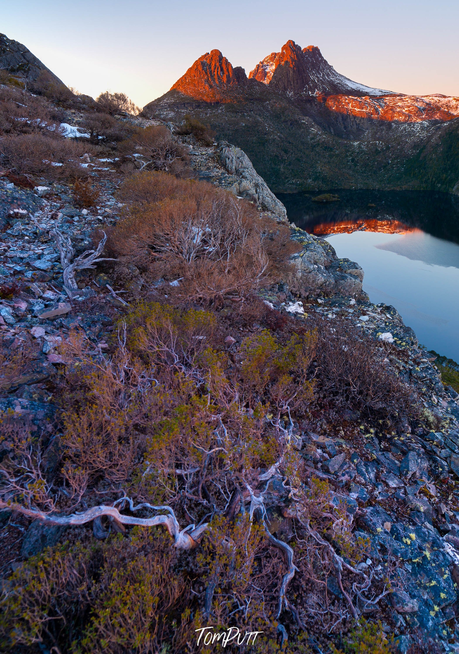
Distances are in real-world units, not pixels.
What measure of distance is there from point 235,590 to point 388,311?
31.9ft

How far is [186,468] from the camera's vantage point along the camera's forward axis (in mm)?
2980

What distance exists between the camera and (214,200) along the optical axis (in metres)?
9.73

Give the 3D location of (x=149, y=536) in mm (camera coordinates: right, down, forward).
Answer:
(-662, 1722, 2307)

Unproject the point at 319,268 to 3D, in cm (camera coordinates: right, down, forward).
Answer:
(348, -225, 1080)

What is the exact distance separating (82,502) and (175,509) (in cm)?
86

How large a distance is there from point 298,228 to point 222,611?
1496 centimetres

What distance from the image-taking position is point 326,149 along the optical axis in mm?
79562

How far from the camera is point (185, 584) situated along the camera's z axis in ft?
7.00

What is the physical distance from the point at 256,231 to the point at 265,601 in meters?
9.70

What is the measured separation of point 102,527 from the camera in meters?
2.45

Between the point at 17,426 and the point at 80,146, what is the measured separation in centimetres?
1638

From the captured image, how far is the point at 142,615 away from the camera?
185 centimetres

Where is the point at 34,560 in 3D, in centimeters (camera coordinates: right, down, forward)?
(-139, 167, 200)

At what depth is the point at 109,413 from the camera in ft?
10.6

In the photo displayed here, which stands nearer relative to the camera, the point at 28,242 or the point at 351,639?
the point at 351,639

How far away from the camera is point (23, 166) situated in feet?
35.6

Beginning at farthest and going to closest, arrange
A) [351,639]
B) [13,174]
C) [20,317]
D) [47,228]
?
[13,174] → [47,228] → [20,317] → [351,639]

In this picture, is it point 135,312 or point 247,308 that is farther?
point 247,308

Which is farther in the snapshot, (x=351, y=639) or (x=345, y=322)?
(x=345, y=322)

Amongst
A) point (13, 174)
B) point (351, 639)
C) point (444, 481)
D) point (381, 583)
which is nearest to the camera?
point (351, 639)

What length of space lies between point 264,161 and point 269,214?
62.9m

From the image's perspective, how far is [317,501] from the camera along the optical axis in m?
2.93
